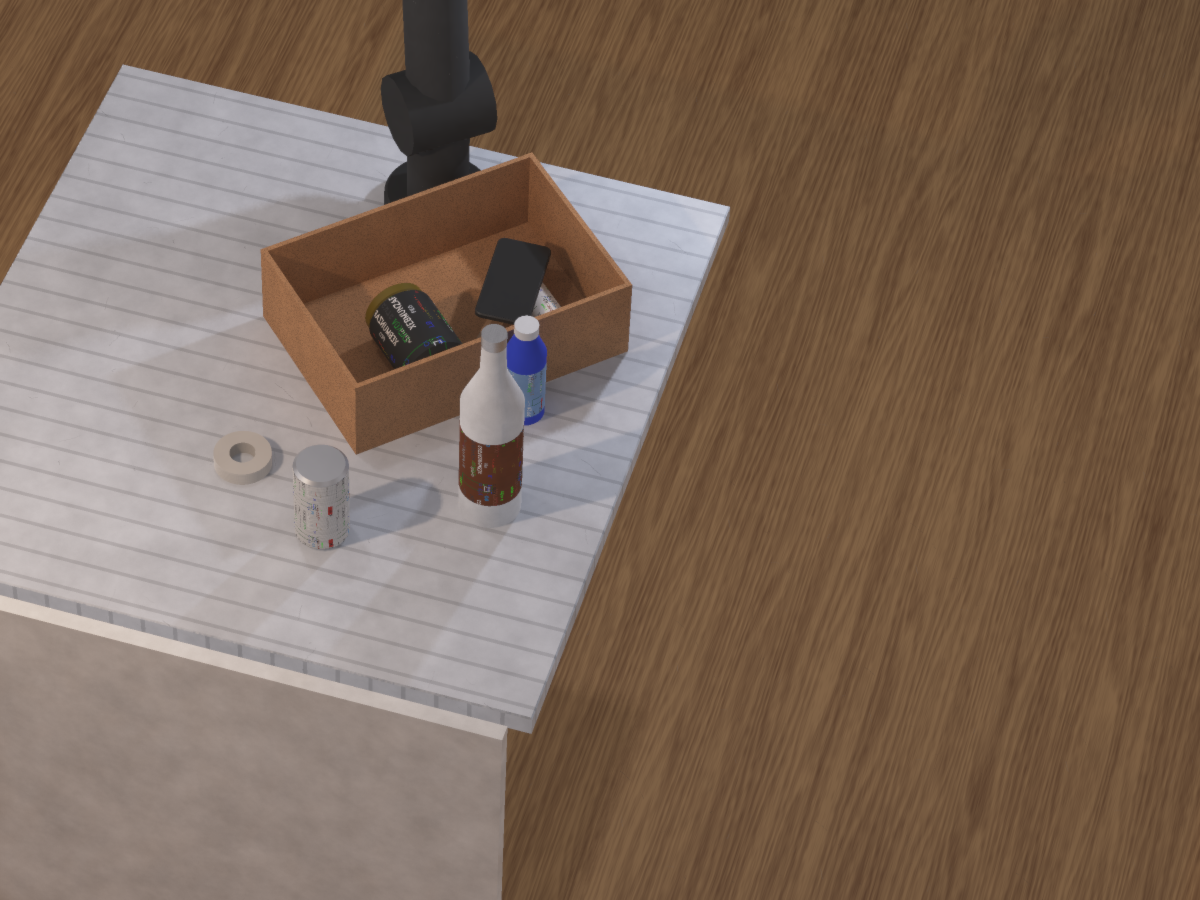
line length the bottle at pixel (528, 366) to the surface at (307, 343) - 0.28 m.
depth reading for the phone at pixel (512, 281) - 4.86 m.
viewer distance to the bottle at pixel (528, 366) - 4.71 m.
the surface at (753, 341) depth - 5.98 m.
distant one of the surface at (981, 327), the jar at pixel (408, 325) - The surface at (981, 327).
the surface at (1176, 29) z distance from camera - 6.49 m.
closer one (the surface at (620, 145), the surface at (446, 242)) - The surface at (446, 242).
